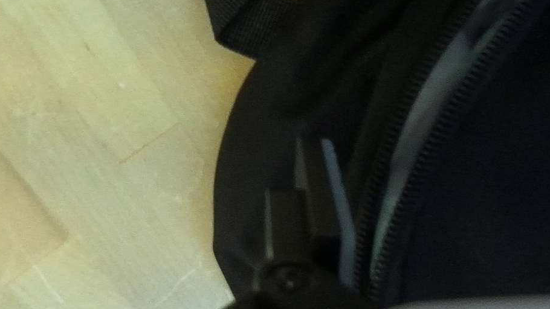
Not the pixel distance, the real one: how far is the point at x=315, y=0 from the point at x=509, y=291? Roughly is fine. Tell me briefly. approx 129 millimetres
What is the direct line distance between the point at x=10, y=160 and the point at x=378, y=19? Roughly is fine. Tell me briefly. I'd say 140 millimetres.
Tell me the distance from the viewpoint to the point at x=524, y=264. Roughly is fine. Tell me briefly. Somewhere near 234 millimetres.
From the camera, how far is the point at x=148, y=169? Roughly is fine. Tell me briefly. Around 232 millimetres.
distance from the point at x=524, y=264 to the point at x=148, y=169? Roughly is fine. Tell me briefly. Around 141 millimetres, point to point.
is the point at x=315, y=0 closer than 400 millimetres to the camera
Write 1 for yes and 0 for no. 1
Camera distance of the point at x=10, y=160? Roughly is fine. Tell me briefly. That's 208 millimetres.
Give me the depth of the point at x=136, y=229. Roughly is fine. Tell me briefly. About 237 millimetres.
